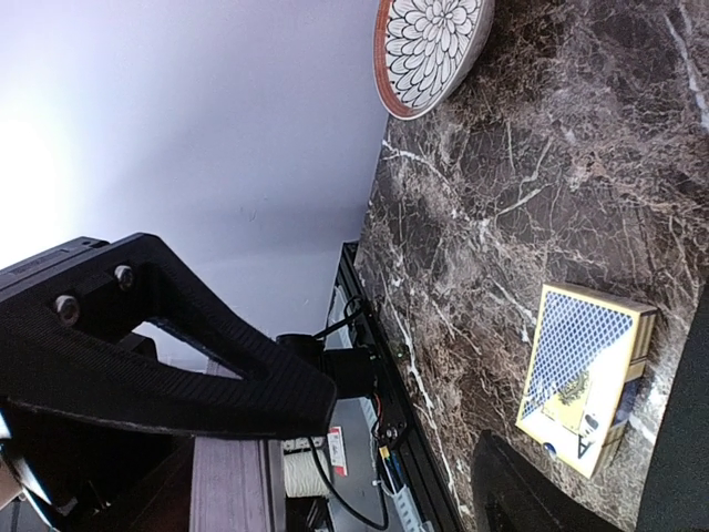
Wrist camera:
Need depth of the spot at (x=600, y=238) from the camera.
171mm, roughly.
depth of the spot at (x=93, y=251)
Around 91mm.
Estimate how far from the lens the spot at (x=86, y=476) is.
The depth is 92mm.
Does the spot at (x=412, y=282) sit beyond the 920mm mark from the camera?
No.
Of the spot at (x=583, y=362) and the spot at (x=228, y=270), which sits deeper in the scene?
The spot at (x=228, y=270) is further.
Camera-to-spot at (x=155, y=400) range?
The spot at (x=155, y=400) sits about 64mm away.
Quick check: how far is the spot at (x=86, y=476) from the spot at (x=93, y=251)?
About 75mm.
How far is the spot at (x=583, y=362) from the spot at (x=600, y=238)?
Approximately 66mm.
